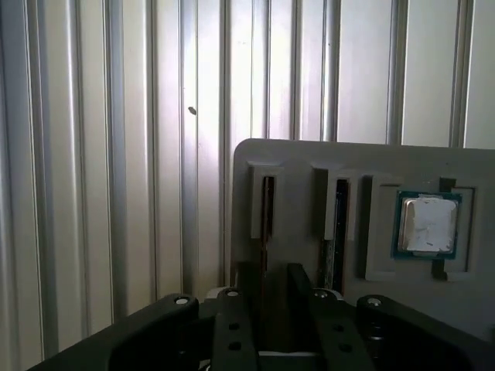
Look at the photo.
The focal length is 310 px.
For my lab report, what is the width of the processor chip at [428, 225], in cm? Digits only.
3.4

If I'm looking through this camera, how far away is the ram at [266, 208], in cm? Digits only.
14.8

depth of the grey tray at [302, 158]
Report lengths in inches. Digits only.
6.5

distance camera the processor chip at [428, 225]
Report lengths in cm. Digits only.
16.3

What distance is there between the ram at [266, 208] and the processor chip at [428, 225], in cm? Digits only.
9.0

